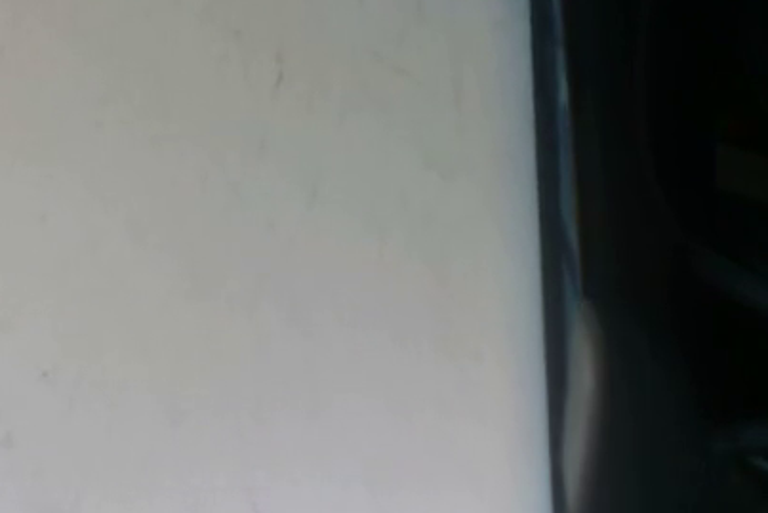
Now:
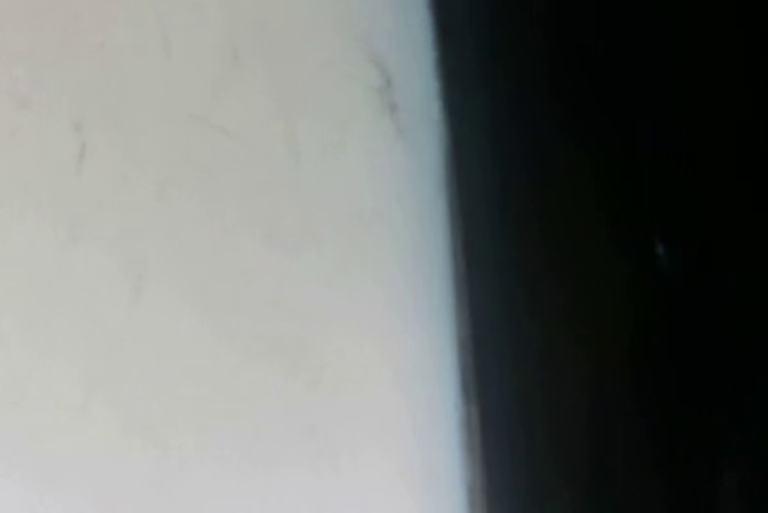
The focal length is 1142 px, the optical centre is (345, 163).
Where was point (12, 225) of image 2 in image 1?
[212, 135]
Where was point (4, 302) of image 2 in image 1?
[195, 200]
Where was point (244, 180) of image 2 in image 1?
[415, 111]
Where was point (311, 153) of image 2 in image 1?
[474, 94]
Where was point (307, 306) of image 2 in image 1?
[454, 224]
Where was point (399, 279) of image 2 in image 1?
[534, 207]
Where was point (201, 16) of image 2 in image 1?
out of view
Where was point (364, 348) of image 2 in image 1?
[498, 264]
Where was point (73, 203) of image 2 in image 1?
[267, 119]
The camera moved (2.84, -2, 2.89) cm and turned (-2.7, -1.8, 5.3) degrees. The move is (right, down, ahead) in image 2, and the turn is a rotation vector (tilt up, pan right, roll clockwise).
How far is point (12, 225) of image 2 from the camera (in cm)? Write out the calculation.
Same point in image 1: (212, 135)
Lens distortion: small
Without the rotation = (212, 135) rotated by (2.7, 1.8, -5.3) degrees = (243, 92)
Parallax in x = 243 - 12 = 231 px
Pixels from centre = 243 - 345 = -102 px
Depth = (focal length * move right - pixels from centre * move ahead) / parallax = (1142 * 2.84 - (-102) * 2.89) / 231 = (3243.28 - (-294.78)) / 231 = 3538.06 / 231 = 15.3 cm
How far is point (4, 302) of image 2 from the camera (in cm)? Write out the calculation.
Same point in image 1: (195, 200)
Lens distortion: small
Without the rotation = (195, 200) rotated by (2.7, 1.8, -5.3) degrees = (233, 158)
Parallax in x = 233 - 4 = 229 px
Pixels from centre = 233 - 345 = -112 px
Depth = (focal length * move right - pixels from centre * move ahead) / parallax = (1142 * 2.84 - (-112) * 2.89) / 229 = (3243.28 - (-323.68)) / 229 = 3566.96 / 229 = 15.6 cm
